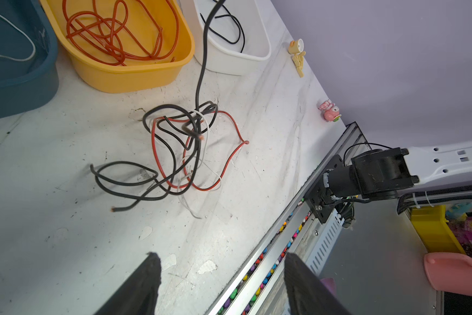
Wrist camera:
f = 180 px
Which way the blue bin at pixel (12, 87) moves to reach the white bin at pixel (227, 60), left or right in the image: right.
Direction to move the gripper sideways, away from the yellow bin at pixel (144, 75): right.
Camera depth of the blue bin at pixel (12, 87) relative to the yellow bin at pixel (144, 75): closer.
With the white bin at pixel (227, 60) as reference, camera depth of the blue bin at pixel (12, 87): closer.
